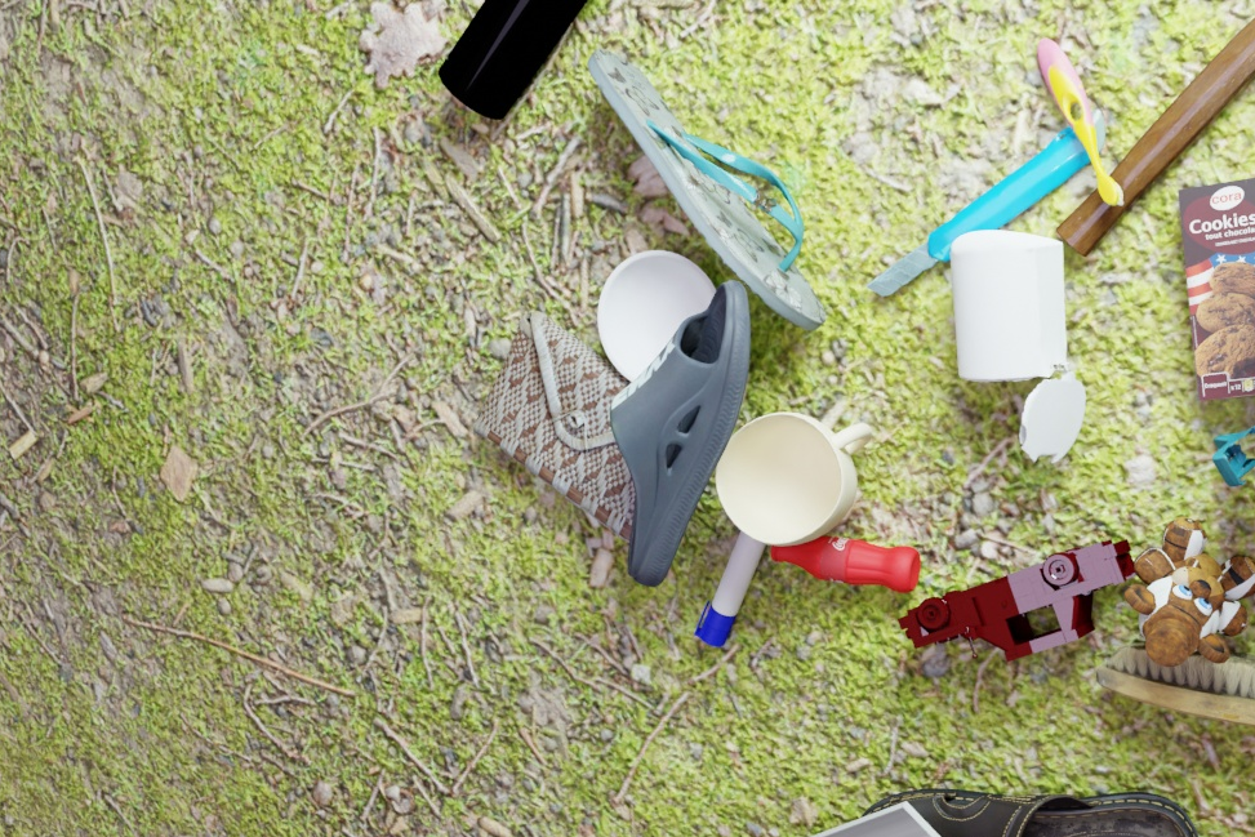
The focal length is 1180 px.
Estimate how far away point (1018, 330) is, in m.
0.785
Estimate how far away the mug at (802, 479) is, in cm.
89.6
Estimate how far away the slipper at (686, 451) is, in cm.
88.0
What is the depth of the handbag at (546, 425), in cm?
99.0
